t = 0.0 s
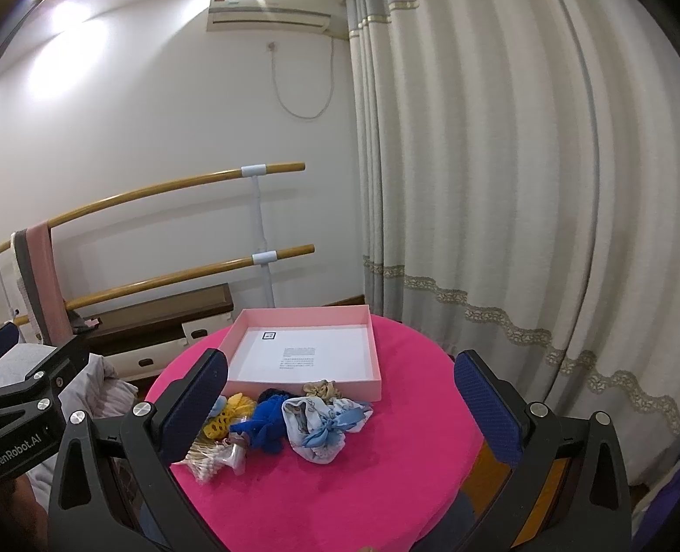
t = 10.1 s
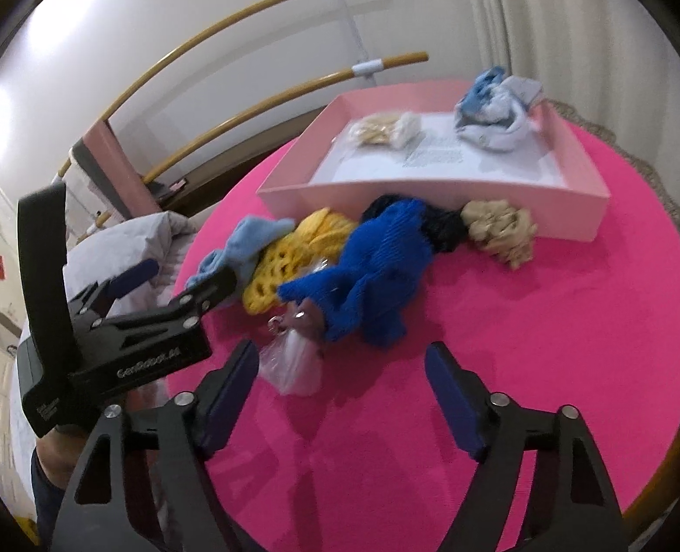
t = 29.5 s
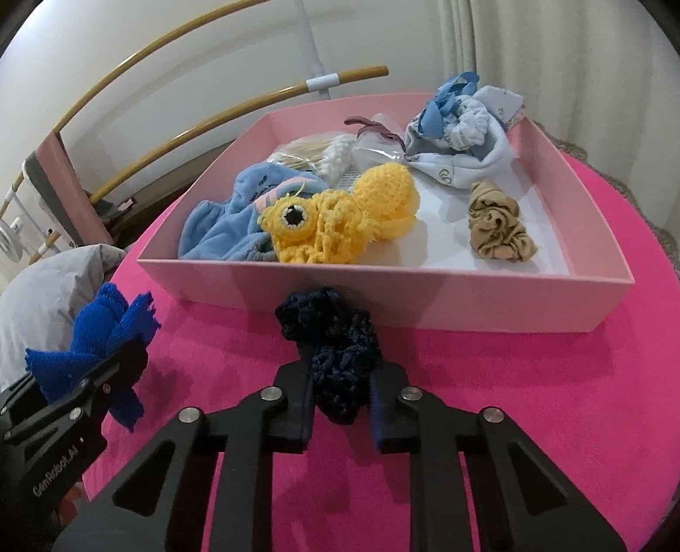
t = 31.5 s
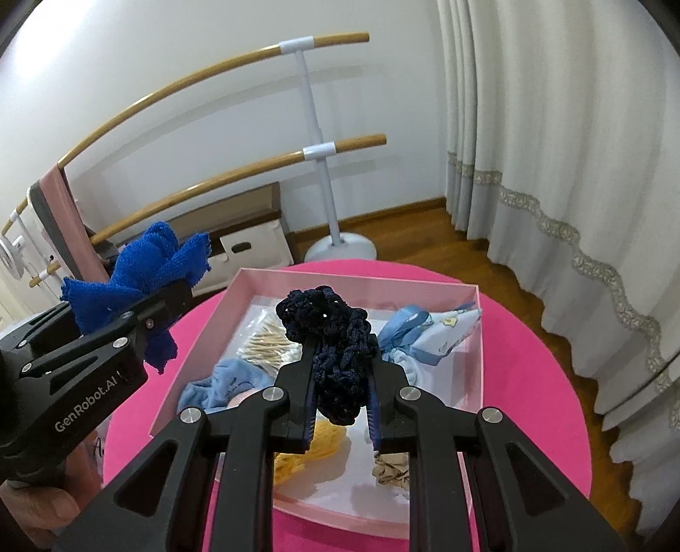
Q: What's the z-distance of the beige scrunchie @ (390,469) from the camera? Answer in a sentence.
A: It's 0.164 m away.
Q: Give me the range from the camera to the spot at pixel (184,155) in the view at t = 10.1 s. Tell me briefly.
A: Approximately 1.062 m.
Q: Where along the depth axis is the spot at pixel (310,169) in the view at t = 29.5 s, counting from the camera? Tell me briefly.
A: 0.206 m or so.
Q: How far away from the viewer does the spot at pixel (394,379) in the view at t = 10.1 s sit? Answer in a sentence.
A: The depth is 0.145 m.
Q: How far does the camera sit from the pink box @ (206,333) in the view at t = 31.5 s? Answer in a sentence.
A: The depth is 0.275 m.
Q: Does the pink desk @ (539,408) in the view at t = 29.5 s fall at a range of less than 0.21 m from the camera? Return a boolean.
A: True
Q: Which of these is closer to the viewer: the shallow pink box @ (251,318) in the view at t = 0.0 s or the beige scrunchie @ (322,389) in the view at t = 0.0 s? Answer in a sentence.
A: That would be the beige scrunchie.
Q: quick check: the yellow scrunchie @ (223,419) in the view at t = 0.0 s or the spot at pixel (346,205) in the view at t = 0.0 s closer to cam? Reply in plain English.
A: The yellow scrunchie @ (223,419) in the view at t = 0.0 s, it seems.
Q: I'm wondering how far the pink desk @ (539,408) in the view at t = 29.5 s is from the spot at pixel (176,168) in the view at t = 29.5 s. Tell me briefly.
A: Approximately 1.642 m.
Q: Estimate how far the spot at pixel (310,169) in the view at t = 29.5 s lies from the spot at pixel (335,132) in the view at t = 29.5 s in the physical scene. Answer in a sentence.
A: I'd say 0.110 m.
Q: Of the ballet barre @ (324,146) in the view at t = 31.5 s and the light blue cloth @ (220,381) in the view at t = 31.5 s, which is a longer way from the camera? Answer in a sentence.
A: The more distant is the ballet barre.
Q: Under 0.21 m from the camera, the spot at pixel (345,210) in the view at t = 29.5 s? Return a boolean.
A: True
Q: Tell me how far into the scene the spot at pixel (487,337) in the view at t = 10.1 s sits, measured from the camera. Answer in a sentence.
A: That's 0.139 m.
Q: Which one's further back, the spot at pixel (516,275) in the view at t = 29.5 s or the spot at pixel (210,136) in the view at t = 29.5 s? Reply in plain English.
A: The spot at pixel (210,136) in the view at t = 29.5 s.
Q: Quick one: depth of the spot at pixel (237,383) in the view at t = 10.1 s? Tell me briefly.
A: About 0.088 m from the camera.
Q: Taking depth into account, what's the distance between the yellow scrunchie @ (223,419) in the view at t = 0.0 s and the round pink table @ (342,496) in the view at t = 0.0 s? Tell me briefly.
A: Looks like 0.191 m.
